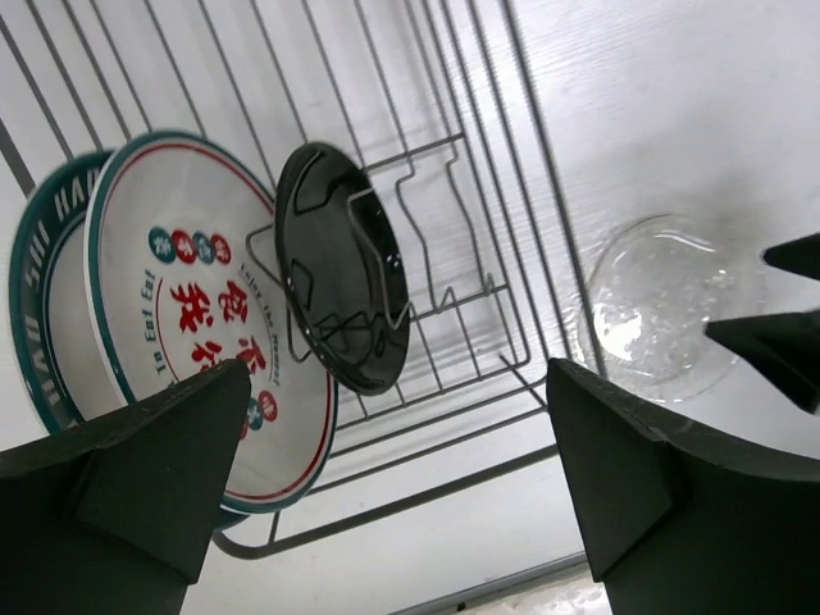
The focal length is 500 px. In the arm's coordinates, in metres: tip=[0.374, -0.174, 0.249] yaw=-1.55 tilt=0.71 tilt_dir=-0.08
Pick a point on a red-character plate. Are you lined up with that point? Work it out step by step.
Red-character plate: at (192, 320)
Where the gripper would land if it went straight down: (380, 280)
Error right in the image ≈ -0.095 m
Error up in the image ≈ -0.004 m
Image right, in the arm's axes = (cos(yaw), sin(yaw)) = (cos(-1.55), sin(-1.55)) = (0.021, -1.000)
Image up, in the arm's axes = (-sin(yaw), cos(yaw)) = (1.000, 0.021)
Move = error right × image right + error up × image up = -0.095 × (0.021, -1.000) + (-0.004) × (1.000, 0.021) = (-0.006, 0.095) m
New position = tip + move = (0.374, -0.174) + (-0.006, 0.095) = (0.368, -0.079) m
Distance to move = √((-0.006)² + 0.095²) = 0.095 m
Lined up (within 0.02 m)? 0.095 ≥ 0.02, so no
